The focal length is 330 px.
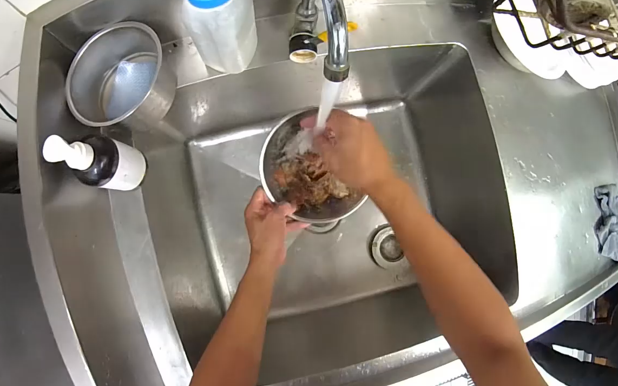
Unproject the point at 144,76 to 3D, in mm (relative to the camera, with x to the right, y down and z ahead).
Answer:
(-248, -180, 439)

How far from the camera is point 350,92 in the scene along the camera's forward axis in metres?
0.829

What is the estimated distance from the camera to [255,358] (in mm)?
405

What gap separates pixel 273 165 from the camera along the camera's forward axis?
56.8 cm

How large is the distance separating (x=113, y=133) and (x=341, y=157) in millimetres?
361

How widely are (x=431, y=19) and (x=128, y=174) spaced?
565 mm

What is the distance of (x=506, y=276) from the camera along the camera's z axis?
0.556 metres

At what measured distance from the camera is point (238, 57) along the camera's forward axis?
1.473 feet

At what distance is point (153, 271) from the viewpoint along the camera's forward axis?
465mm

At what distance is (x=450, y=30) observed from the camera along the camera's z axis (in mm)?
531

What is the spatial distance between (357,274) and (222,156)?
1.511 ft

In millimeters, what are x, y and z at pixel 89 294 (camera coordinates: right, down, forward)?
(-288, 128, 352)

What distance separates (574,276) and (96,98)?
98.3 centimetres

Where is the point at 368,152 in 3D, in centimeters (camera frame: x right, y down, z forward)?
(7.0, -4.9, 38.7)

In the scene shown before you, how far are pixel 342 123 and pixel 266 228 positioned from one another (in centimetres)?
19.5

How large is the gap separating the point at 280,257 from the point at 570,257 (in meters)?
0.600

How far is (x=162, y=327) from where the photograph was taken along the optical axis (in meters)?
0.465

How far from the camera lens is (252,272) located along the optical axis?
1.540 feet
